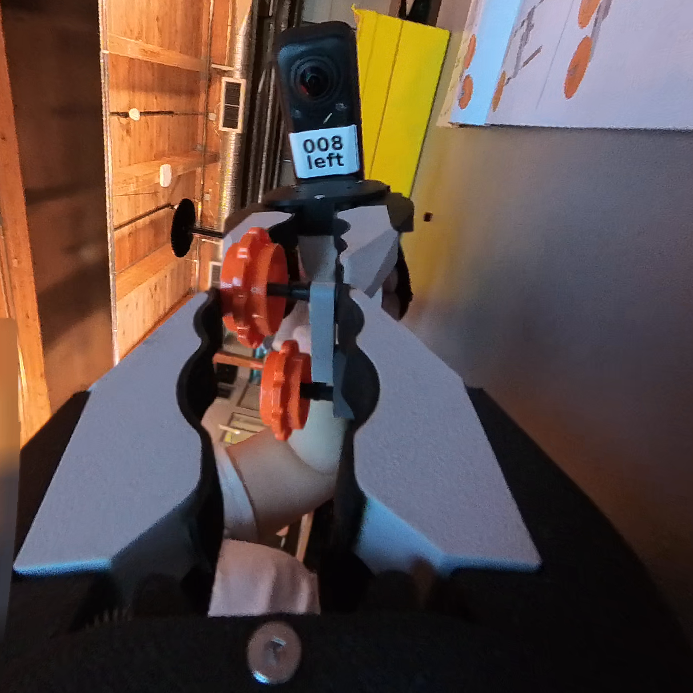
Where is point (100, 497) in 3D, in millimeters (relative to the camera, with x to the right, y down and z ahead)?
(-39, 23, 68)

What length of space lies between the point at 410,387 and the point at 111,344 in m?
4.696

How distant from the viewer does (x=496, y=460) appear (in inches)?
3.26

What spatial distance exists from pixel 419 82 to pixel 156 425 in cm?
51.6

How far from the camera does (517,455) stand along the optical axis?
0.276 ft

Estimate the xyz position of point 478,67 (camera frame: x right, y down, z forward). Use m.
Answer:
(0.065, -0.144, 0.244)

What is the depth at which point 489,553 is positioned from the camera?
6.8cm

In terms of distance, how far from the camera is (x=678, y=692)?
0.057 metres

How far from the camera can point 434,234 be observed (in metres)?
0.346

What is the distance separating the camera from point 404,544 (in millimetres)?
69

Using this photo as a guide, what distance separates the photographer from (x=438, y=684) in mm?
51

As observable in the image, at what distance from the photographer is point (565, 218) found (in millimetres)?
142

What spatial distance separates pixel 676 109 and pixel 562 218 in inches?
1.78

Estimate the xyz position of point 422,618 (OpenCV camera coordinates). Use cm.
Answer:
(0.8, 3.1, 5.6)

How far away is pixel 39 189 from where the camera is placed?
2.772 m

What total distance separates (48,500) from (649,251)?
11.9 cm

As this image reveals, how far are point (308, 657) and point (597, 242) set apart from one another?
0.371 feet
